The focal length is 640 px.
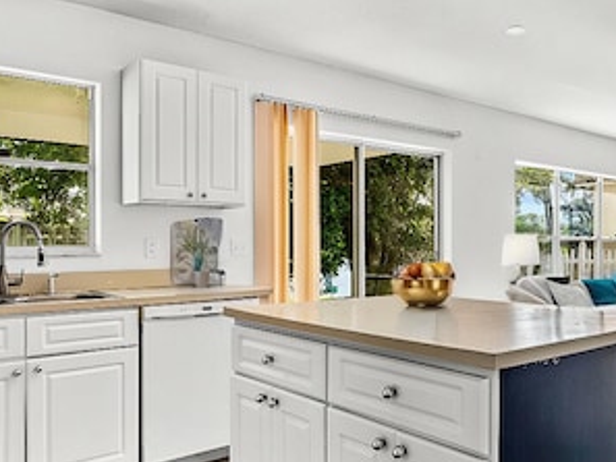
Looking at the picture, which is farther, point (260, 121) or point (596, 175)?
point (596, 175)

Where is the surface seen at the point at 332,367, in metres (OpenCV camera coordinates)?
(0.09, 0.41, 1.96)

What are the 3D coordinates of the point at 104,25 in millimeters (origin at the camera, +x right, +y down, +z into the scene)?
(-1078, -1137, 3822)

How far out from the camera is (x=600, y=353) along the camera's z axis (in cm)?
168

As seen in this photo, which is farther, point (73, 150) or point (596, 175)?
point (596, 175)

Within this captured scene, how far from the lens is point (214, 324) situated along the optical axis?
3.57m

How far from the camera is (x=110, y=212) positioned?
12.6 feet

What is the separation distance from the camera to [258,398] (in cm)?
232

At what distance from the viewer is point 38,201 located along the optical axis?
3772 millimetres

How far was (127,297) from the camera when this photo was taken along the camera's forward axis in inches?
135

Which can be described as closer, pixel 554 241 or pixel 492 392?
pixel 492 392

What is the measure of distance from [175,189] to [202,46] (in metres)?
1.00

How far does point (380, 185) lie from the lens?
5258 mm

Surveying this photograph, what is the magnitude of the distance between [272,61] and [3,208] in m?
1.80

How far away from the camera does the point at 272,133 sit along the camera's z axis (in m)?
4.35

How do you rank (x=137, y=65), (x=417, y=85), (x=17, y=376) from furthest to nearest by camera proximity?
(x=417, y=85)
(x=137, y=65)
(x=17, y=376)

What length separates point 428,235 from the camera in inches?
217

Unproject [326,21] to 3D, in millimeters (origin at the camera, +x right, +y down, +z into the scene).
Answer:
(126, -1212, 3725)

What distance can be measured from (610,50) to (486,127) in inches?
73.5

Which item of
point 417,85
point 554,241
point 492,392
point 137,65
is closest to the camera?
point 492,392

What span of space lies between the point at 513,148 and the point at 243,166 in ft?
10.1

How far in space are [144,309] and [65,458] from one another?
73 cm

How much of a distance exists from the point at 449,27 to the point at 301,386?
96.4 inches
